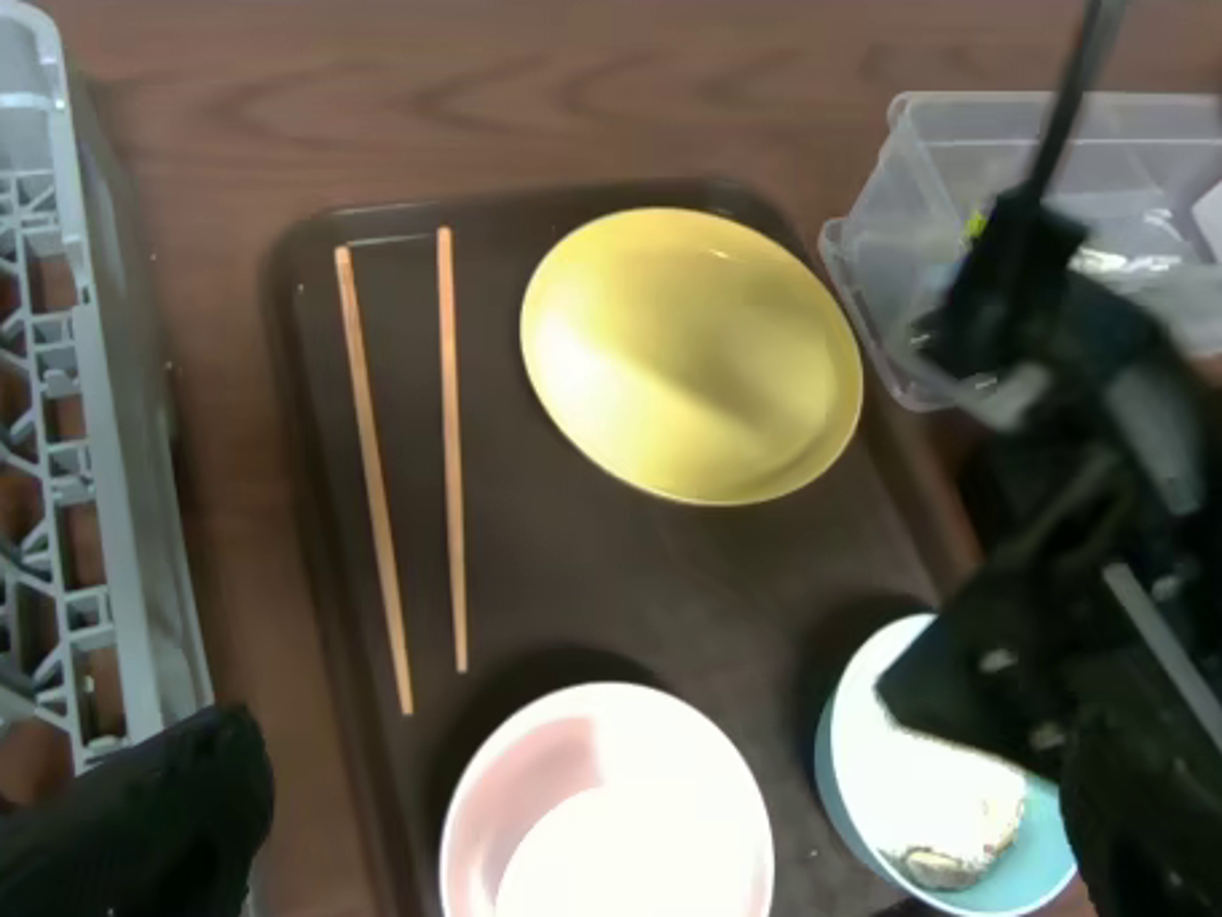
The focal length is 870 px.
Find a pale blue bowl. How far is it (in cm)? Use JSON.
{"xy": [1033, 872], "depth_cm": 35.8}
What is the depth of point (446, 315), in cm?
44.9
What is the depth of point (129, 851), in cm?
7.4
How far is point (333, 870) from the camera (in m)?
0.324
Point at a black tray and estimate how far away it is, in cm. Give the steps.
Position in the image: (716, 604)
Edges: (319, 609), (905, 521)
Size in the image = √((905 - 319)² + (609 - 521)²) = 593 px
Actual size ≈ 28.9 cm
Depth = focal length · actual size / size in the image = 870 · 28.9 / 593 = 42.4 cm
